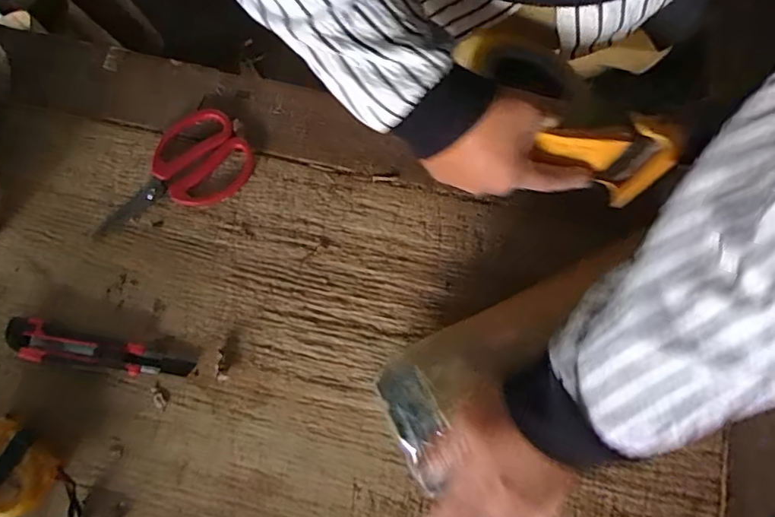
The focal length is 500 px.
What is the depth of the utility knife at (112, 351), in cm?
50.3
